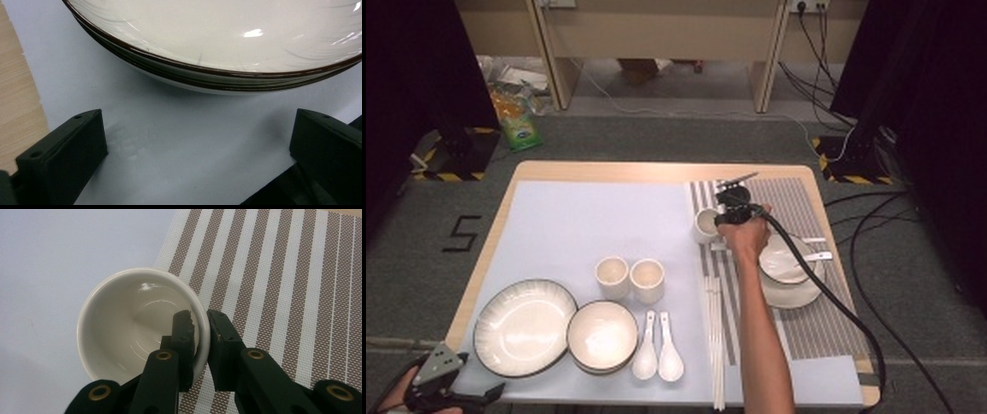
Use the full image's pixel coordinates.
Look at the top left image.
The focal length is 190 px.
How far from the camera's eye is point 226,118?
0.342ft

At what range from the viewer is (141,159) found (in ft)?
0.310

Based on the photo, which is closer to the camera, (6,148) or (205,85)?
(205,85)

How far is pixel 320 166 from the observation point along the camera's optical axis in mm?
68

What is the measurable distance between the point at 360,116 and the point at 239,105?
0.069m

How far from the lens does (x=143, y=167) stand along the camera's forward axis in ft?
0.305

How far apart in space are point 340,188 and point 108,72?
0.387ft

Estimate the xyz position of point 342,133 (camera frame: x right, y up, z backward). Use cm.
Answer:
(5.2, -1.0, -6.0)

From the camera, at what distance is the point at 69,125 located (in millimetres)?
69

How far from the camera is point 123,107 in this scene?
10.5 centimetres

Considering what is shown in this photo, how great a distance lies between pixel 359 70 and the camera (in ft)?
0.388

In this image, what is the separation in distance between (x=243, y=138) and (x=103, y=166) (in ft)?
0.236

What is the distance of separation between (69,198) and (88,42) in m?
0.095

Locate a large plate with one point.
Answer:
[216, 36]

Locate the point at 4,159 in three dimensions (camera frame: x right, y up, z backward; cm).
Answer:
(-10.3, -3.3, -11.2)

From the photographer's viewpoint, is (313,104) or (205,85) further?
(313,104)

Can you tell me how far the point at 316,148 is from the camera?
0.227 feet

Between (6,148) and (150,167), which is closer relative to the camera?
(150,167)
